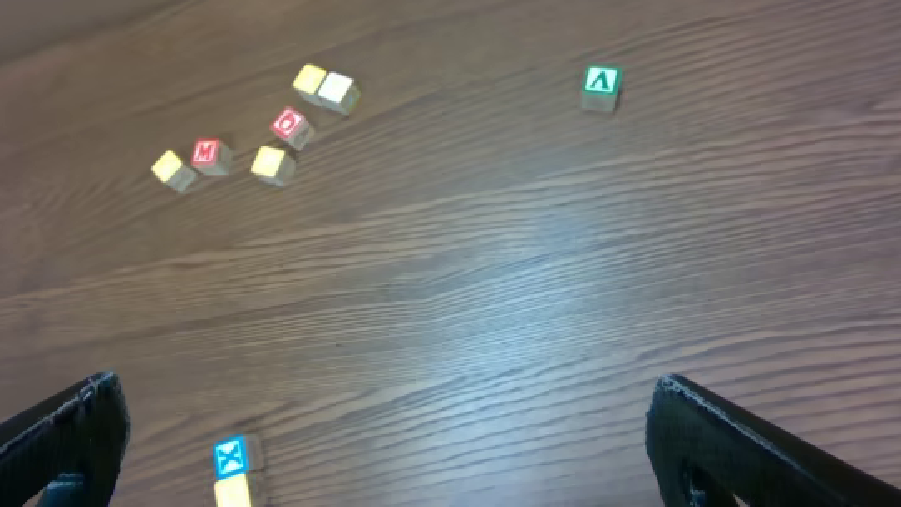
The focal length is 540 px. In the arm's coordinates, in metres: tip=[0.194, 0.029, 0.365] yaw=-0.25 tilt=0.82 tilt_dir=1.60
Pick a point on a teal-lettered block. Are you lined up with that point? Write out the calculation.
Teal-lettered block: pixel (600, 88)
Going straight down, the gripper lands at: (515, 404)
Gap right in the picture ≈ 0.095 m
Gap up in the picture ≈ 0.262 m
Picture right, in the arm's axes = (cos(yaw), sin(yaw)) = (cos(-0.25), sin(-0.25)) = (0.969, -0.247)
Picture up, in the arm's axes = (-sin(yaw), cos(yaw)) = (0.247, 0.969)
Move = gap right · picture right + gap up · picture up = 0.095 · (0.969, -0.247) + 0.262 · (0.247, 0.969) = (0.157, 0.230) m
Goal = tip + move = (0.194, 0.029) + (0.157, 0.230) = (0.351, 0.259) m
Distance to move = √(0.157² + 0.230²) = 0.278 m
Lined up (within 0.02 m)? 0.278 ≥ 0.02, so no
